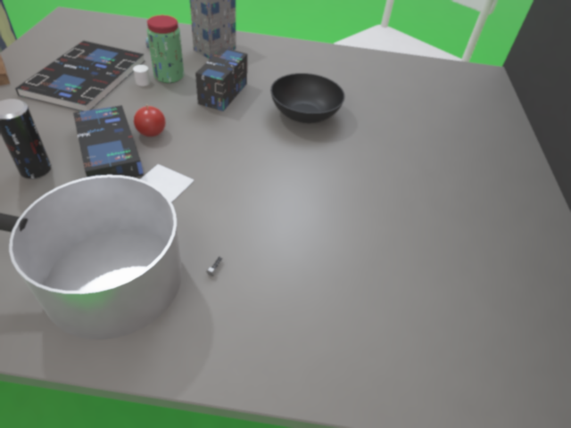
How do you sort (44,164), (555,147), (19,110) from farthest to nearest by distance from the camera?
1. (555,147)
2. (44,164)
3. (19,110)

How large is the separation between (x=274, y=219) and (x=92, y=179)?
29.3 centimetres

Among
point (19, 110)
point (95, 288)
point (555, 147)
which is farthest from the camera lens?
point (555, 147)

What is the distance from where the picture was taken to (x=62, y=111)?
0.911 meters

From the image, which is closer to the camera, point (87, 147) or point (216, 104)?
point (87, 147)

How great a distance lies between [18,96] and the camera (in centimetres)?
93.6

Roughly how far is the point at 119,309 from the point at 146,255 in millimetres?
145

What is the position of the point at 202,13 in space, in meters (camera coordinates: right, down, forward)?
(-0.200, -0.479, 1.042)

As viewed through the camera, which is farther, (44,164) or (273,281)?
(44,164)

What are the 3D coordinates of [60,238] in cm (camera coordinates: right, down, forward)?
(-33.3, 3.6, 64.3)

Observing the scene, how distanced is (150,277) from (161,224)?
147 millimetres

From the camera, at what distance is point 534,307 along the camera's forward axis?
2.191 ft

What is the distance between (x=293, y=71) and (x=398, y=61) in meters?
0.305

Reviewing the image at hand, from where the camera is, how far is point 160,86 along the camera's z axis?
1.009m

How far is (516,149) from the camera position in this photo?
0.950m

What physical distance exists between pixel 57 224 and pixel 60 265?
0.064 metres

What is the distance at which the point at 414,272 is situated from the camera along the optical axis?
2.281 ft

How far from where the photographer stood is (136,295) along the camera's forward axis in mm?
535

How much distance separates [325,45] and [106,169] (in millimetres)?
739

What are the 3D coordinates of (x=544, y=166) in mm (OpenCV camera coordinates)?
(545, -100, 916)

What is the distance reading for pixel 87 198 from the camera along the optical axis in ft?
2.099

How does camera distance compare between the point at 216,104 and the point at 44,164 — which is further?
the point at 216,104

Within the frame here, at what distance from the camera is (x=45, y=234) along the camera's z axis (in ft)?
2.007
